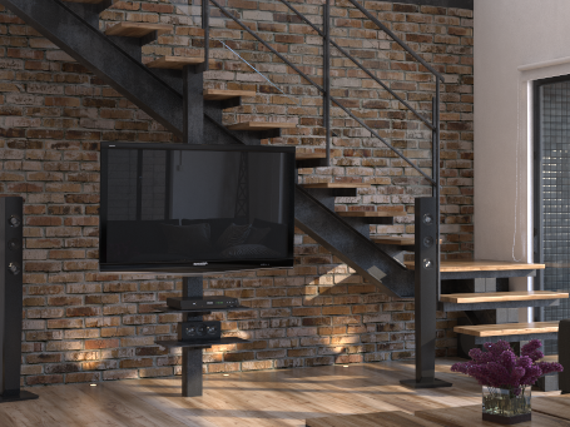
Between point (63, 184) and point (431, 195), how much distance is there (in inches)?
93.9

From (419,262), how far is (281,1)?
1857mm

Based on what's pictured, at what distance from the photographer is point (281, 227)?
269 inches

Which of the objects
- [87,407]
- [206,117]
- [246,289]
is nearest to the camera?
[87,407]

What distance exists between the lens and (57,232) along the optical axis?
7.24m

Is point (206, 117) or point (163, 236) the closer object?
point (163, 236)

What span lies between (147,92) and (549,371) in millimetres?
3705

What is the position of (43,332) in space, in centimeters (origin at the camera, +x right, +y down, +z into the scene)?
(-154, 76, 721)

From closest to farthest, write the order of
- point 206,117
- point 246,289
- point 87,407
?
point 87,407 < point 206,117 < point 246,289

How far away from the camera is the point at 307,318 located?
7.94m

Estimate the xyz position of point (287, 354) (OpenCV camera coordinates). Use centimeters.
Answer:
(2, 100, 788)

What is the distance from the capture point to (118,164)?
21.0ft

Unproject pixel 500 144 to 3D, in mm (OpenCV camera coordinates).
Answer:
(1596, -510, 8141)

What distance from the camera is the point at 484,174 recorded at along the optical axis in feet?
27.4

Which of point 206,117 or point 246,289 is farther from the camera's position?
point 246,289

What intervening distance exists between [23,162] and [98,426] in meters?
2.03

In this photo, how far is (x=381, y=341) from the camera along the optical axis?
817 centimetres

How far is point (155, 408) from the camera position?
6.38 meters

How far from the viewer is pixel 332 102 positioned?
22.7 feet

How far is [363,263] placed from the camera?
7.59 metres

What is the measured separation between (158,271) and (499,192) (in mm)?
2883

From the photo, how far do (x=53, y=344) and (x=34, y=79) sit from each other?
1702mm

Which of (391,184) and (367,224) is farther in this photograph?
(391,184)
